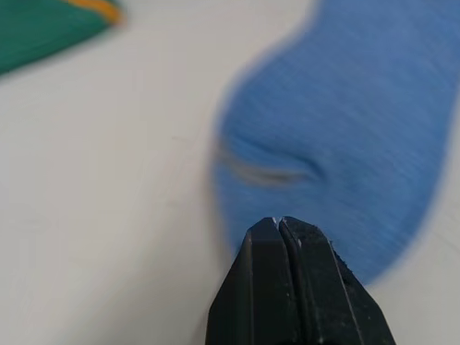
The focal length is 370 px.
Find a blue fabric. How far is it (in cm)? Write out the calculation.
Pixel: (334, 134)
Edge pixels: (253, 72), (444, 151)
Apparent size = √((444 − 253)² + (151 − 72)²) = 207 px
Physical size ≈ 7.7 cm
Depth = focal length × physical size / apparent size = 370 × 7.7 / 207 = 13.8 cm
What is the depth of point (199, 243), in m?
0.109
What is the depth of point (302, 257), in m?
0.071
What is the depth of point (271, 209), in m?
0.112
